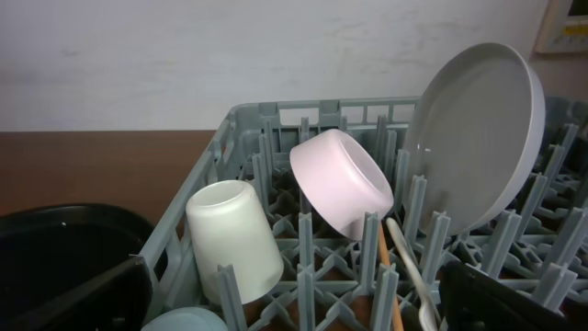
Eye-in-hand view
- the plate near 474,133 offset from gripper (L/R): 17.4 centimeters to the right
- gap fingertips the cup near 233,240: 13.9 centimeters
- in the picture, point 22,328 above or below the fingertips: below
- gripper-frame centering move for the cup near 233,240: 4.4 centimeters to the left; 7.4 centimeters down
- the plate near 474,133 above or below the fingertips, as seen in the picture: above
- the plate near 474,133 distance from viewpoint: 28.4 centimeters
